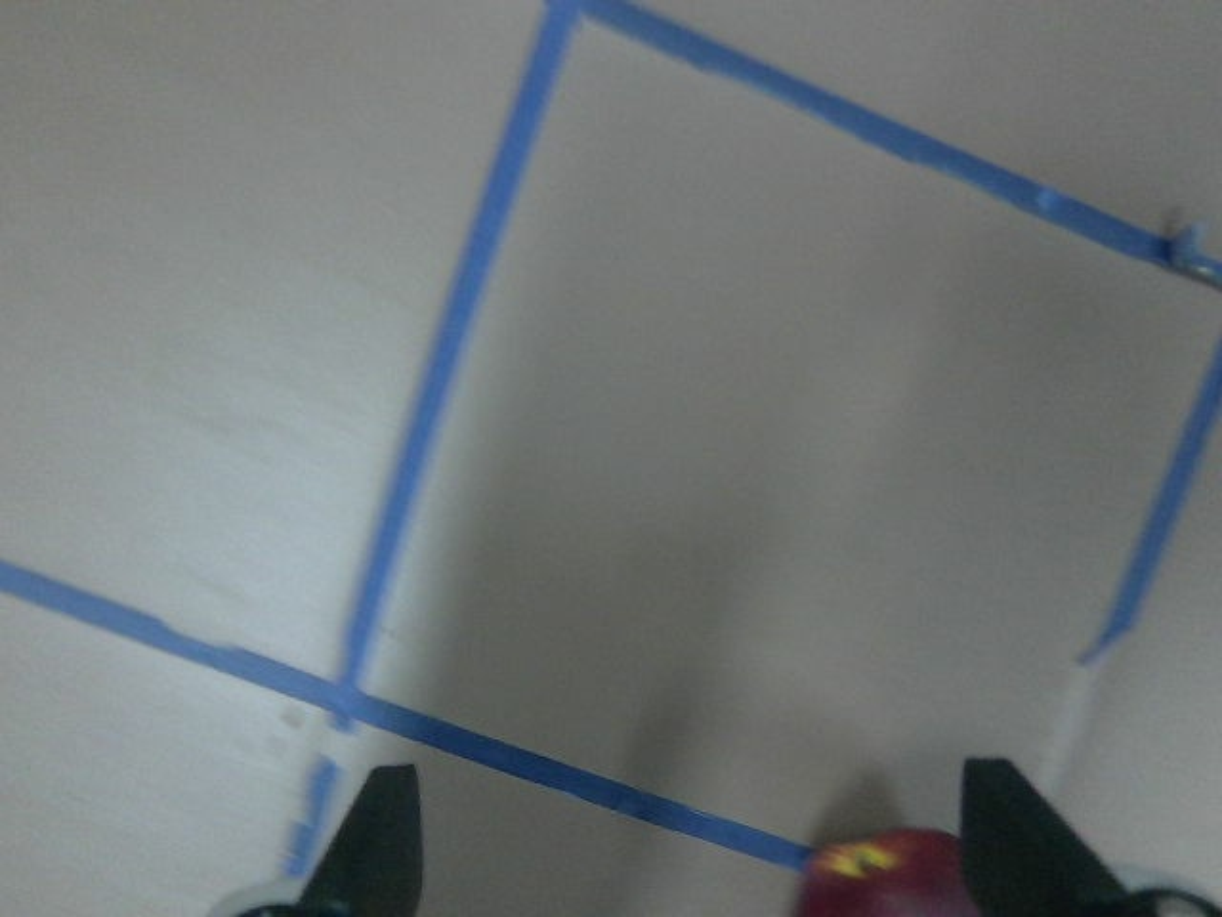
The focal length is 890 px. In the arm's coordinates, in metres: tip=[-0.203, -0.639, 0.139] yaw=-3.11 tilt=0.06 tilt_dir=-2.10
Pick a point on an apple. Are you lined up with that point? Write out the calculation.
Apple: at (898, 874)
Where the gripper would land: (640, 600)
Error right in the image ~ 0.088 m
Error up in the image ~ -0.099 m
Image right, in the arm's axes = (cos(yaw), sin(yaw)) = (cos(-3.11), sin(-3.11)) = (-1.000, -0.032)
Image up, in the arm's axes = (-sin(yaw), cos(yaw)) = (0.032, -1.000)
Move = error right * image right + error up * image up = 0.088 * (-1.000, -0.032) + (-0.099) * (0.032, -1.000) = (-0.091, 0.096) m
Target = tip + move = (-0.203, -0.639) + (-0.091, 0.096) = (-0.294, -0.543) m
Distance to move = sqrt((-0.091)**2 + 0.096**2) = 0.132 m
Lined up (within 0.02 m)? 0.132 >= 0.02, so no
